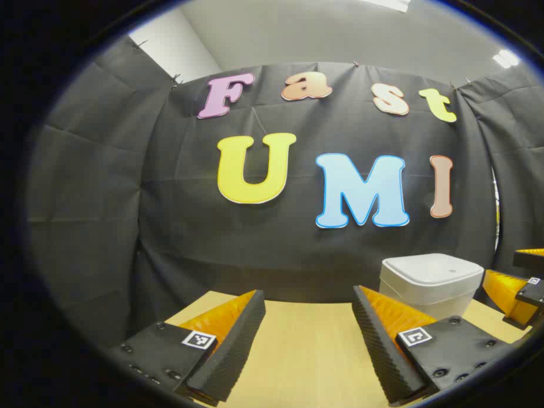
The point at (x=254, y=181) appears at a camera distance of 31.4 inches.
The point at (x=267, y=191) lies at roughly 30.3 inches from the camera.
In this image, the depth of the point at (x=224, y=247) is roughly 32.2 inches.
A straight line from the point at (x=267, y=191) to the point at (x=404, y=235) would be 23.3 inches long.
